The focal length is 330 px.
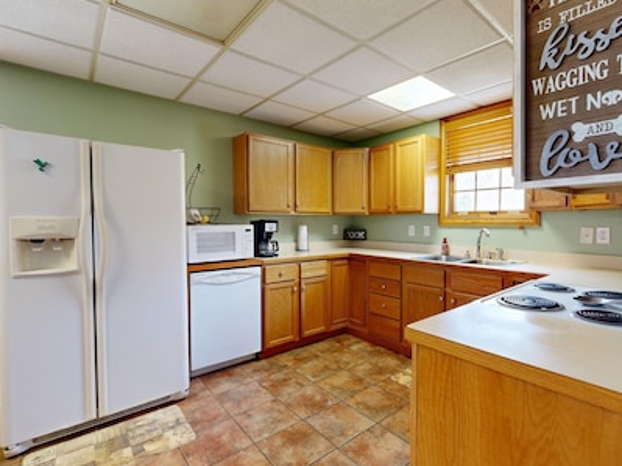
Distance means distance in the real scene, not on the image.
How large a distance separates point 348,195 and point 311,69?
172 centimetres

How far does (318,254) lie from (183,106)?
1.90 meters

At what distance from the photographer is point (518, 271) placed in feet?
7.27

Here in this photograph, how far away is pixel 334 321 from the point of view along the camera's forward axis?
11.5 ft

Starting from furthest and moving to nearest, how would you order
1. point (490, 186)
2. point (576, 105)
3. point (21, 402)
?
point (490, 186) > point (21, 402) > point (576, 105)

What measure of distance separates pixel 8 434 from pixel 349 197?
126 inches

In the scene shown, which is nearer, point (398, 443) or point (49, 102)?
point (398, 443)

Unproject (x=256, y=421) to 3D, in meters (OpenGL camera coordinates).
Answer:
(-0.32, -1.18, -2.12)

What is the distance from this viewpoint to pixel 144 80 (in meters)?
2.68

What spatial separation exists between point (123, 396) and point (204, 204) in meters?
1.74

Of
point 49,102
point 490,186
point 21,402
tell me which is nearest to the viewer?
point 21,402

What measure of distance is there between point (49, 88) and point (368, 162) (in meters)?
2.88

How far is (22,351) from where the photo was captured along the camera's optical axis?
1.92 m

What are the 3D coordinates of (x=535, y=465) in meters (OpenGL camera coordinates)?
(0.54, -0.55, -0.74)

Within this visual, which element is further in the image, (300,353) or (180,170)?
(300,353)

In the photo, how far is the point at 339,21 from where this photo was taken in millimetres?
1808

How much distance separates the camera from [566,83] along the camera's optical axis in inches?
28.9

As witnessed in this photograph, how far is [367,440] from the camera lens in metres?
1.88

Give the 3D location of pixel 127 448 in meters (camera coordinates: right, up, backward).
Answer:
(-1.00, -1.19, -1.95)

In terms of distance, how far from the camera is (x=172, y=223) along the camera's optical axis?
7.66 feet

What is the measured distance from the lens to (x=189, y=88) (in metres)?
2.80

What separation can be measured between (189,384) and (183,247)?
1033mm
